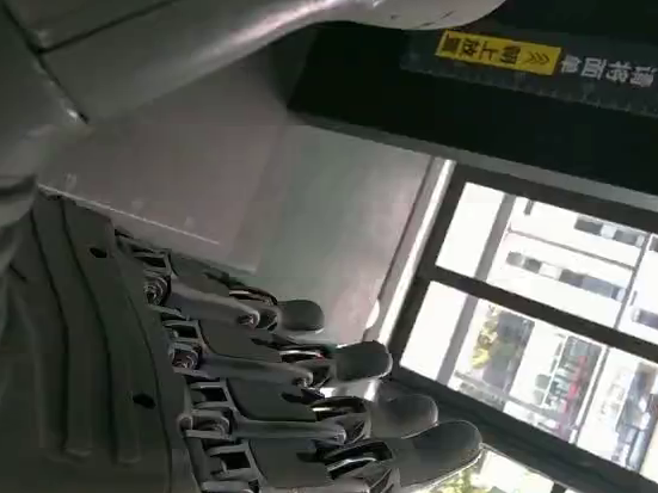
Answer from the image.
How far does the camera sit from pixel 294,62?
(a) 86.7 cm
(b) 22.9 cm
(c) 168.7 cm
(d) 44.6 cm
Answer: (d)
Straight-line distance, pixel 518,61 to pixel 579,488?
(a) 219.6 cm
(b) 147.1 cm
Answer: (a)
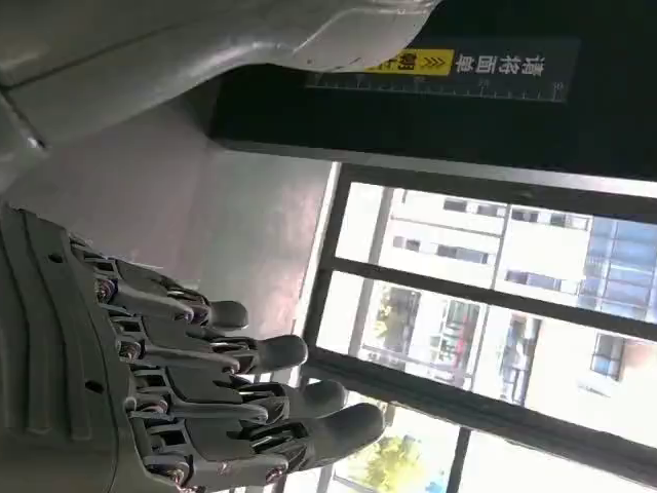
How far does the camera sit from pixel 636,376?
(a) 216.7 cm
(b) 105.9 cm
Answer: (a)
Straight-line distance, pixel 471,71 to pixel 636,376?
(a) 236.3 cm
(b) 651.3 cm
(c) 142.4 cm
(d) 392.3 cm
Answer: (a)
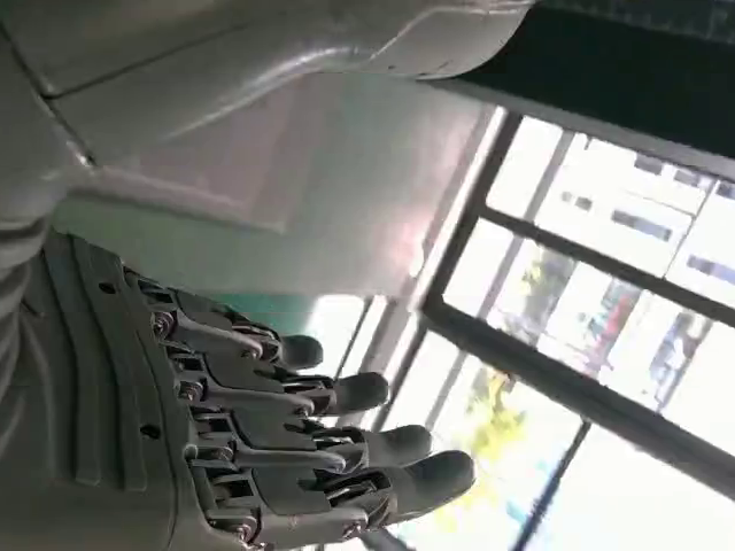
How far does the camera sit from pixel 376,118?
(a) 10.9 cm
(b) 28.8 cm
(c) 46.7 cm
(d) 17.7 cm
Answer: (c)
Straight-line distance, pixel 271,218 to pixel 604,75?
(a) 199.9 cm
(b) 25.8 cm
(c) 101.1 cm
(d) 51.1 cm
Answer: (b)
